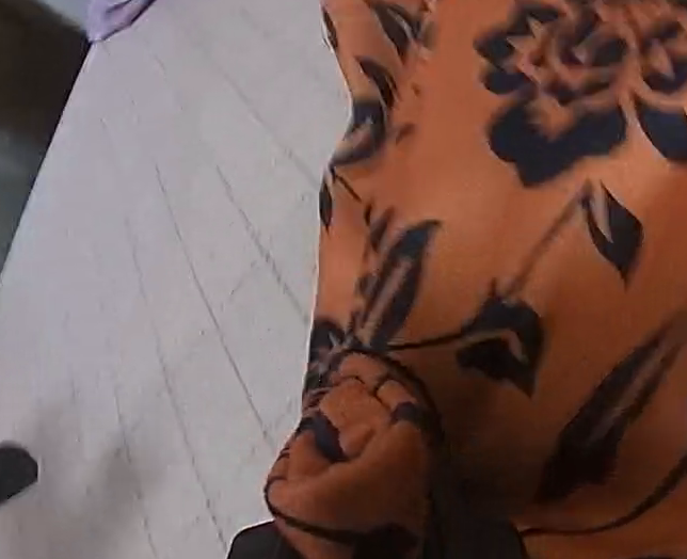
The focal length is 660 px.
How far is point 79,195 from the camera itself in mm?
432

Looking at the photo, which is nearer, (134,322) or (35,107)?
(134,322)

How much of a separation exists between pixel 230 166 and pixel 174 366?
3.81 inches

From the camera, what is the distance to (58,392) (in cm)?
31.2

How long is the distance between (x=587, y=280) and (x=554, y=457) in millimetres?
30

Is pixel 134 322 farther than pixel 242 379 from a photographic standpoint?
Yes

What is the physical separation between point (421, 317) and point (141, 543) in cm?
15.3

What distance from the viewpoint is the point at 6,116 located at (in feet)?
2.786

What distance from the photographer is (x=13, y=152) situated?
2.799 feet

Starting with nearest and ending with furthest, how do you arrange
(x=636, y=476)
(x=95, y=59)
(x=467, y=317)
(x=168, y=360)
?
(x=636, y=476), (x=467, y=317), (x=168, y=360), (x=95, y=59)

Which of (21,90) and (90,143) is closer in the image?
(90,143)

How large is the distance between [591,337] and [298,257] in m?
0.139

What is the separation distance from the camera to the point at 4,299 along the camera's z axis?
1.493ft

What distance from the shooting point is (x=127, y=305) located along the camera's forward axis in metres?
0.301

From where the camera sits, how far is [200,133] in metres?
0.334

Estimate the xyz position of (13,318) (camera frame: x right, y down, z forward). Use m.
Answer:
(-0.232, 0.027, 0.421)

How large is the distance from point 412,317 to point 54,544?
0.220m

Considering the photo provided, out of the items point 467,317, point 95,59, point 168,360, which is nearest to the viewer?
point 467,317

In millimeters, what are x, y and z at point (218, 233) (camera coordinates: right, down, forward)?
(-52, -19, 272)

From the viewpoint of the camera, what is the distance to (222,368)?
0.745 ft

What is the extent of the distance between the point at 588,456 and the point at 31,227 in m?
0.494

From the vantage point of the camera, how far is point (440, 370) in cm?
11.4

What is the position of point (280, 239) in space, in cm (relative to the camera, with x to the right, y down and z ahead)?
(-2.3, -1.5, 24.0)
